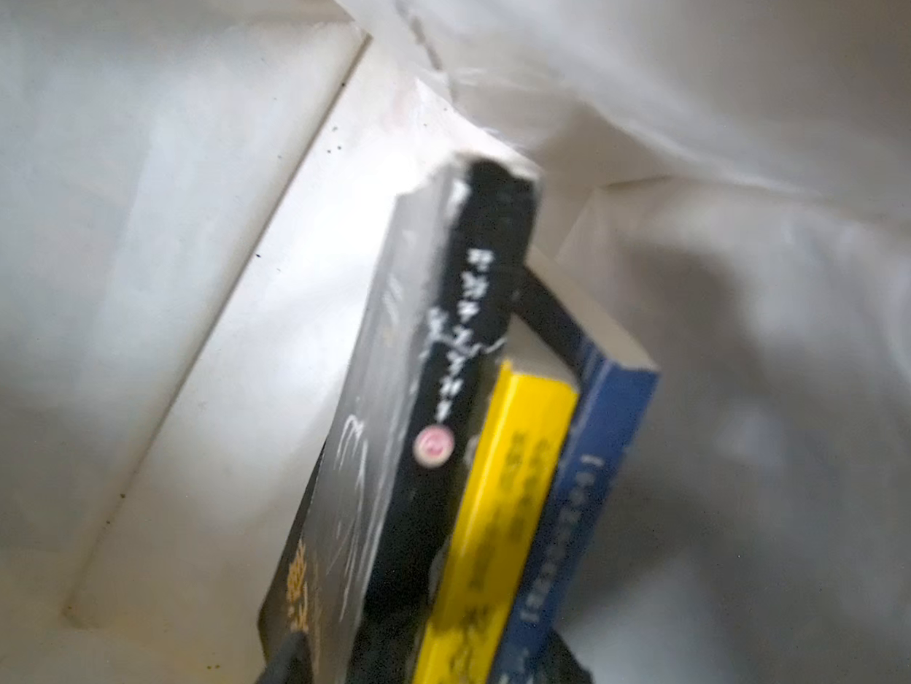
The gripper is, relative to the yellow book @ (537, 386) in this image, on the left.
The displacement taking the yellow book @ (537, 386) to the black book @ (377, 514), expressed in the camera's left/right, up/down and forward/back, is 24 mm to the left, 19 mm down and 8 mm forward.
